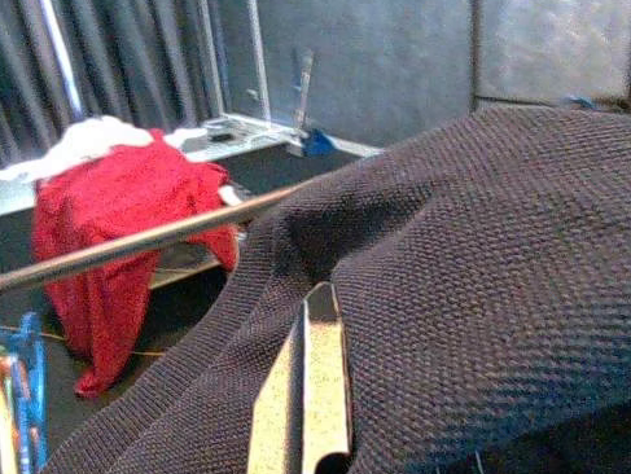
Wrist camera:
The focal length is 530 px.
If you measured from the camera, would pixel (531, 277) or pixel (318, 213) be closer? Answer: pixel (531, 277)
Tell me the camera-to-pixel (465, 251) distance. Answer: 7.9 cm
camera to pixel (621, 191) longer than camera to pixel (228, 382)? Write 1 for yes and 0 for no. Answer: 0
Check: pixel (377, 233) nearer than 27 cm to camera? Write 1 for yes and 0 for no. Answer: 1
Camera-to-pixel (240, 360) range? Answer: 11.5 cm
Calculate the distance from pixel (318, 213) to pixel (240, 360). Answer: 3.8 cm
